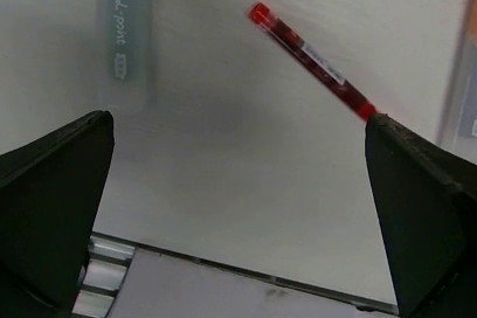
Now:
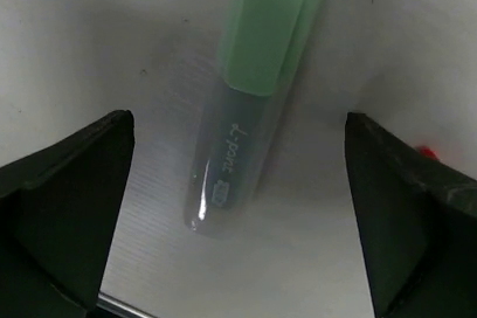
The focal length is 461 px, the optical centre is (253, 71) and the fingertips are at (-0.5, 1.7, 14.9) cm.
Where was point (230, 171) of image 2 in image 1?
[123, 42]
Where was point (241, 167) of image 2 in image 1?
[131, 37]
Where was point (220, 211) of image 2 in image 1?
[124, 83]
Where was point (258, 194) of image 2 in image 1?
[154, 63]
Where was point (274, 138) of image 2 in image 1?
[153, 19]
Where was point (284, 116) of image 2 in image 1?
out of view
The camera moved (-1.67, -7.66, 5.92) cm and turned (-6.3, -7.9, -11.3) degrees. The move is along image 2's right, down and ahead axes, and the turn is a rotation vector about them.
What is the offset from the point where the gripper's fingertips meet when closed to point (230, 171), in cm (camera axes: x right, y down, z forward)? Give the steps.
Same point in image 1: (123, 42)
Lens distortion: small
Without the rotation = (123, 42) rotated by (6.3, 7.9, 11.3) degrees = (201, -26)
Shift in y = -26 - 171 = -197 px
Pixels from centre = -26 - 71 = -97 px
Depth = (focal length × move down - pixels from centre × move ahead) / shift = (461 × (-7.66) - (-97) × 5.92) / (-197) = (-3531.26 - (-574.24)) / (-197) = -2957.02 / (-197) = 15.0 cm
Right of the camera = (x - centre x) × depth / focal length = (230 - 253) × 15.0 / 461 = -0.7 cm
Down from the camera = (y - centre y) × depth / focal length = (171 - 71) × 15.0 / 461 = 3.3 cm
From the fingertips = (right, down, depth) - fingertips = (-0.7, 3.3, 15.0) - (-0.5, 1.7, 14.9) = (-0.2, 1.6, 0.1) cm
Would the fingertips close on that exact spot? maybe
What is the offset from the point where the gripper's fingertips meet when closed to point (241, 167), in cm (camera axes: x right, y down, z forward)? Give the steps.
Same point in image 1: (131, 37)
Lens distortion: small
Without the rotation = (131, 37) rotated by (6.3, 7.9, 11.3) degrees = (209, -30)
Shift in y = -30 - 167 = -197 px
Pixels from centre = -30 - 71 = -101 px
Depth = (focal length × move down - pixels from centre × move ahead) / shift = (461 × (-7.66) - (-101) × 5.92) / (-197) = (-3531.26 - (-597.92)) / (-197) = -2933.34 / (-197) = 14.9 cm
Right of the camera = (x - centre x) × depth / focal length = (241 - 253) × 14.9 / 461 = -0.4 cm
Down from the camera = (y - centre y) × depth / focal length = (167 - 71) × 14.9 / 461 = 3.1 cm
From the fingertips = (right, down, depth) - fingertips = (-0.4, 3.1, 14.9) - (-0.5, 1.7, 14.9) = (0.1, 1.4, 0.0) cm
Would the fingertips close on that exact spot? yes
